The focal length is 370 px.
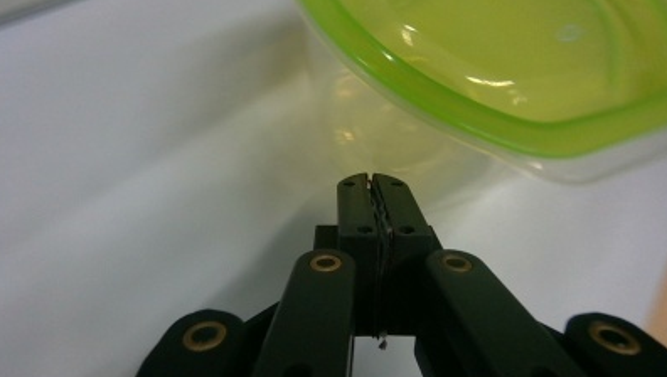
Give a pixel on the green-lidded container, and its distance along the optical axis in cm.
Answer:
(517, 68), 17.7 cm

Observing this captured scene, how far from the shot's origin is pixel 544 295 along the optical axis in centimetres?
11.9

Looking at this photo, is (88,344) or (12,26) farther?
(12,26)

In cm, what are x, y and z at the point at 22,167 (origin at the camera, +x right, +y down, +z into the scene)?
(-9.4, -0.6, 11.0)

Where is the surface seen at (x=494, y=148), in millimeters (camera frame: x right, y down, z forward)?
(62, -15, 140)

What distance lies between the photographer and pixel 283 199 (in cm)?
10.5

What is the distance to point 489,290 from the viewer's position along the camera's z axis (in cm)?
6.3

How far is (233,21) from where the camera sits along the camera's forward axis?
0.510 ft

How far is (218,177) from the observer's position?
0.392ft

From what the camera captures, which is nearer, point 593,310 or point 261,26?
point 593,310

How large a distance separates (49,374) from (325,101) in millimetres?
111

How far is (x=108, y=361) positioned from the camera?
0.090 meters

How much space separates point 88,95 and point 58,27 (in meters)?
0.036

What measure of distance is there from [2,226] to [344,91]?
0.113 m

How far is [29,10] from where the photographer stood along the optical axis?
0.133m

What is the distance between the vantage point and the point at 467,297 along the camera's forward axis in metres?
0.061

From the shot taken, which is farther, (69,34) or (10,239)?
(69,34)

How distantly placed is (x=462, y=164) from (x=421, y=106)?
26 mm
